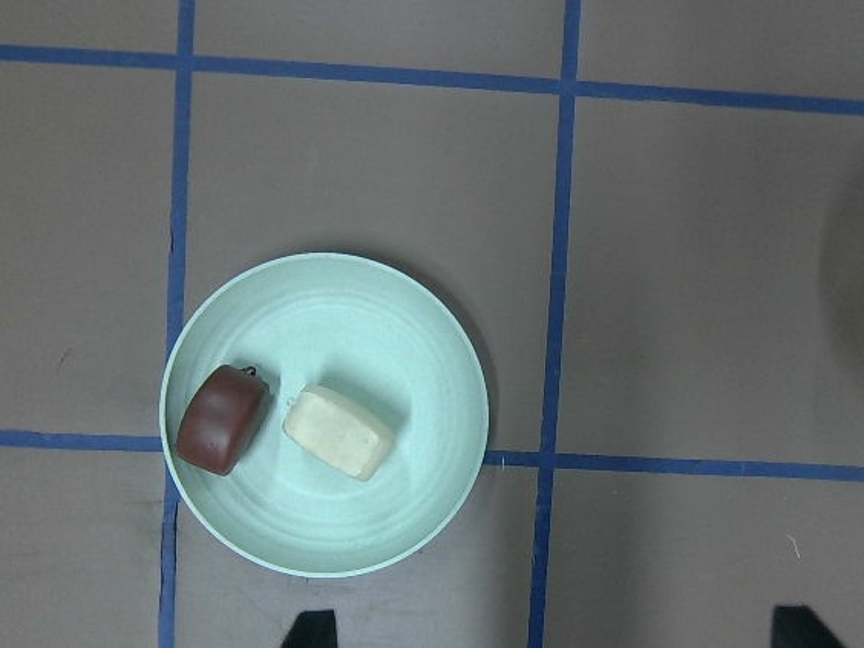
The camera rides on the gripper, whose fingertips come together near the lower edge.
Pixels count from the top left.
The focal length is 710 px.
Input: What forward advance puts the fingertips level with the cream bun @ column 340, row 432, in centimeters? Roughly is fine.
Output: The axial distance from the jaws to the cream bun @ column 340, row 432 is 26 cm.
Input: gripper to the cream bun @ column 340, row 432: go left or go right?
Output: For alignment with the cream bun @ column 340, row 432, the direction of travel is left.
